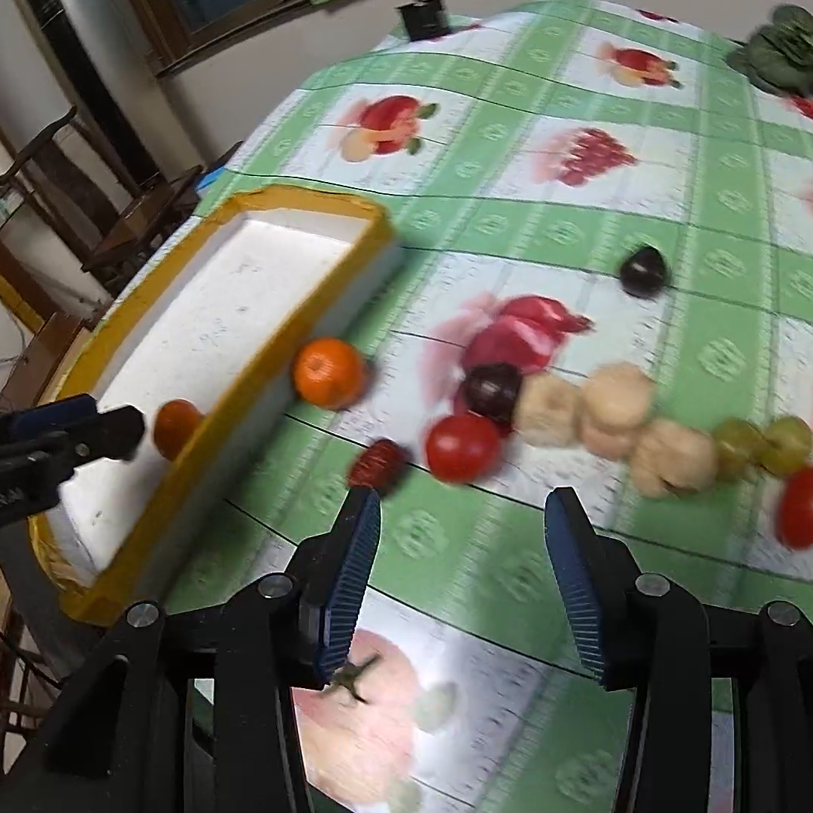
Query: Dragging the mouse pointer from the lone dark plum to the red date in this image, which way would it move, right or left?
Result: left
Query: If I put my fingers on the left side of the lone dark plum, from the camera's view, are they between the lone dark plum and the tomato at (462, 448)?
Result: yes
